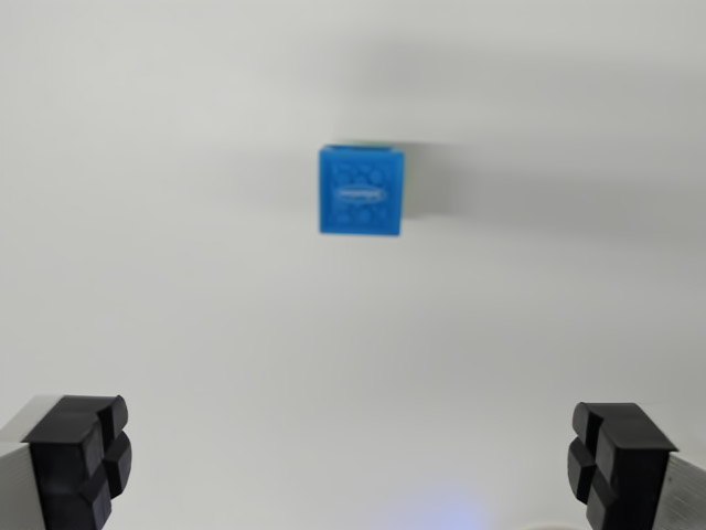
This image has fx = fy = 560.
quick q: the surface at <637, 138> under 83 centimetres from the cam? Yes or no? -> Yes.
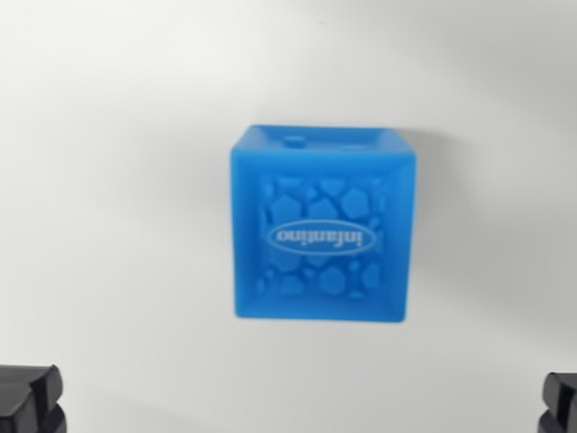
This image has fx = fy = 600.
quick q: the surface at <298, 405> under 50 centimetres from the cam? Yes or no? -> Yes.
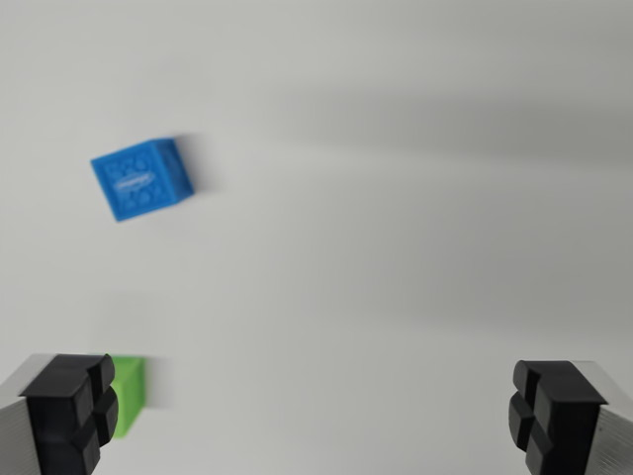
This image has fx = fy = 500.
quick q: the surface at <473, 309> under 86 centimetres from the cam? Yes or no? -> Yes.
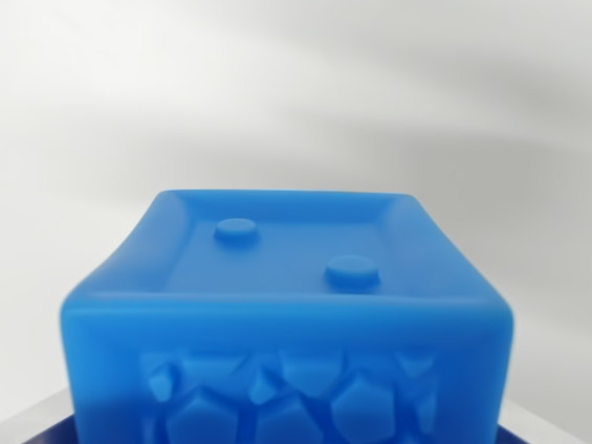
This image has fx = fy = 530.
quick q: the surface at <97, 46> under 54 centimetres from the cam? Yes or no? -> Yes.
